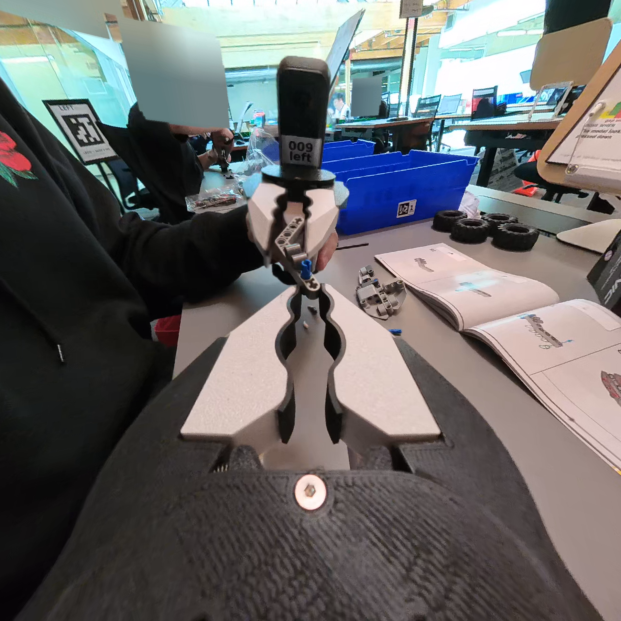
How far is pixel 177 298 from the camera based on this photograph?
1.219 feet

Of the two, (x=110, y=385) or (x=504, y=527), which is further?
(x=110, y=385)

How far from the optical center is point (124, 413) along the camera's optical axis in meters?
0.212

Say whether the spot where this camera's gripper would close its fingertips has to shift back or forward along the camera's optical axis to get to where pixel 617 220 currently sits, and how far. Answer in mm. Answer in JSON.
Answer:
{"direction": "forward", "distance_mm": 297}

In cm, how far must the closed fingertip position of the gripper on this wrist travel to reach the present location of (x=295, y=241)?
3.1

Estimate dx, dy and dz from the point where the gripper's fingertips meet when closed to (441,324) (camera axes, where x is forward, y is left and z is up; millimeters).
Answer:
(129, -141, -29)

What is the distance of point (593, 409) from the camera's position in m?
0.192

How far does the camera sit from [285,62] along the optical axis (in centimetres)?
20.6

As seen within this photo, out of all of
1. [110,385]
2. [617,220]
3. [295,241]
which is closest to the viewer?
[295,241]

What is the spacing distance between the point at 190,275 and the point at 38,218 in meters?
0.149

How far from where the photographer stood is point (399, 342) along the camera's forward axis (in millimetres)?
93

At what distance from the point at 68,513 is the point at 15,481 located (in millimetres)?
37

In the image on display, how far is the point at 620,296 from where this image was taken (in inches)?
9.98

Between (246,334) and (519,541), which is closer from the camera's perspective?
(519,541)

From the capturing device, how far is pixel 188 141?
1.169m

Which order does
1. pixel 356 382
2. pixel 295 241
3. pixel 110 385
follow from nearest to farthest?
pixel 356 382 < pixel 295 241 < pixel 110 385

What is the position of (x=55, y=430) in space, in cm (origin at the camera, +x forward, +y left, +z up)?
(16.5, 16.1, -7.6)

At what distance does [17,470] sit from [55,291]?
134mm

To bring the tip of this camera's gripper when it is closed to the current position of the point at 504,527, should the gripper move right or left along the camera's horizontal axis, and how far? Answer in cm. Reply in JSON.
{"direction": "right", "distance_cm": 3.6}

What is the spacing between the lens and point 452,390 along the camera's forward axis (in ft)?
0.246

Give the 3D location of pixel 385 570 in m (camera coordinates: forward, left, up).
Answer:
(0.041, -0.012, -0.040)

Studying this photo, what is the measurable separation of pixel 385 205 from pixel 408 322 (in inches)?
11.64

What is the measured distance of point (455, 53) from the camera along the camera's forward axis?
498.3 cm

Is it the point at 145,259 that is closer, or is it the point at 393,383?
the point at 393,383

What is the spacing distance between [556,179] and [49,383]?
2.024 ft

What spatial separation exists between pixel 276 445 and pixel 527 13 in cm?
756.5

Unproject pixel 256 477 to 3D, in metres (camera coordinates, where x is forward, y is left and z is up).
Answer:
(0.052, 0.011, -0.033)
